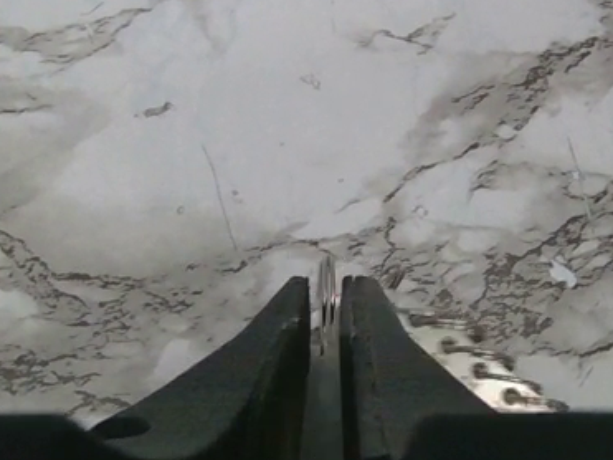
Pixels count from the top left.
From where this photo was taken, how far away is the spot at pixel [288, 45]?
218 mm
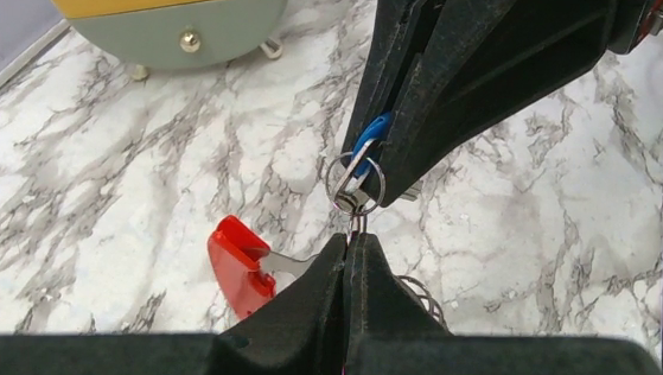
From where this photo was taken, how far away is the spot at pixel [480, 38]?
111 mm
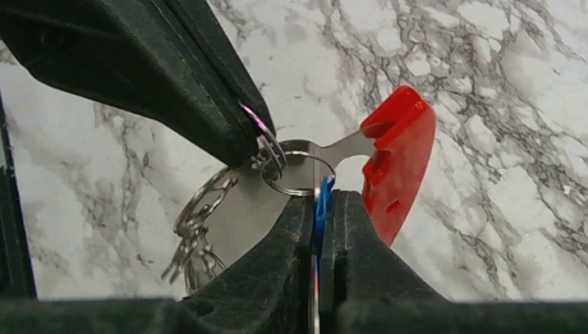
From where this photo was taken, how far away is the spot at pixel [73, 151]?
490 mm
